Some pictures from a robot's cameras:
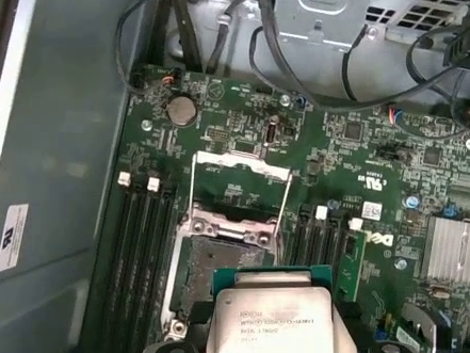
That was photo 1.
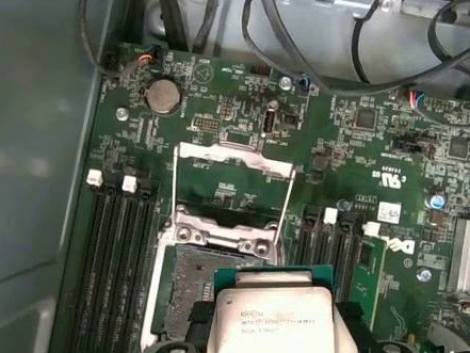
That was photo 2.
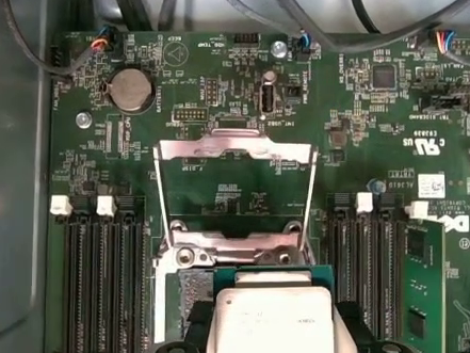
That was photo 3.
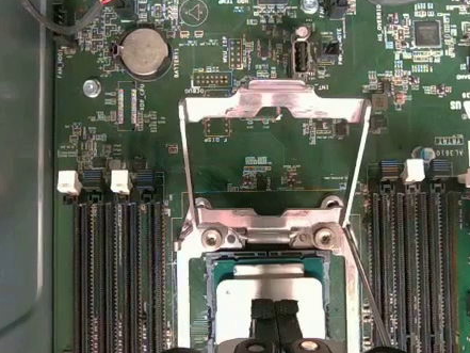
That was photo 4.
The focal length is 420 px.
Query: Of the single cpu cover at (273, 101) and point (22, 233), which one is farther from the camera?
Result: Point (22, 233) is more distant.
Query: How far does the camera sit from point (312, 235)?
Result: The camera is 174 mm from point (312, 235).
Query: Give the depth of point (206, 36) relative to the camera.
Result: That's 181 mm.
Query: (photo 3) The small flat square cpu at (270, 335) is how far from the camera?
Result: It's roughly 156 mm from the lens.
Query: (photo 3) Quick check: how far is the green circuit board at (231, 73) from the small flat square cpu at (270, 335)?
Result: I'd say 119 mm.
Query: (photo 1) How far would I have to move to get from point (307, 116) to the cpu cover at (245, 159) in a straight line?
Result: Approximately 54 mm.
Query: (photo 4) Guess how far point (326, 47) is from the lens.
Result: Depth: 172 mm.
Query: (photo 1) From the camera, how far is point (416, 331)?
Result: 248 mm or so.
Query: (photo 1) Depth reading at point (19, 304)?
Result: Somewhere near 218 mm.
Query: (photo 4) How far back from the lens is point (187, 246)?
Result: The camera is 178 mm from point (187, 246).
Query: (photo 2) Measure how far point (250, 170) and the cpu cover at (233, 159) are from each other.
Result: The distance is about 12 mm.
